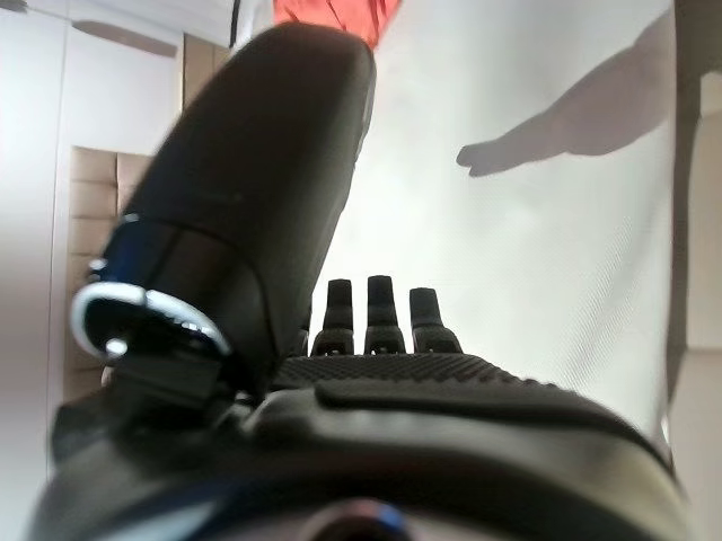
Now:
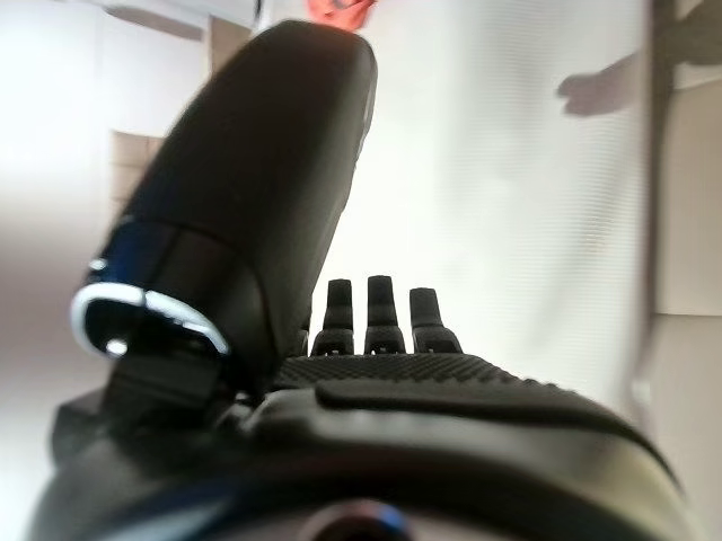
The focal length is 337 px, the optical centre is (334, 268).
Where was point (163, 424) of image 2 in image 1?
on the gripper
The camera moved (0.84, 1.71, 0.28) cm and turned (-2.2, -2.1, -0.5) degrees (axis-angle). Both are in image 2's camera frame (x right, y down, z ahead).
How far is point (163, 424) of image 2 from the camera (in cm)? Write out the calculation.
Same point in image 1: it moves with the camera, so can't triangulate
Depth ≈ 5.0 cm
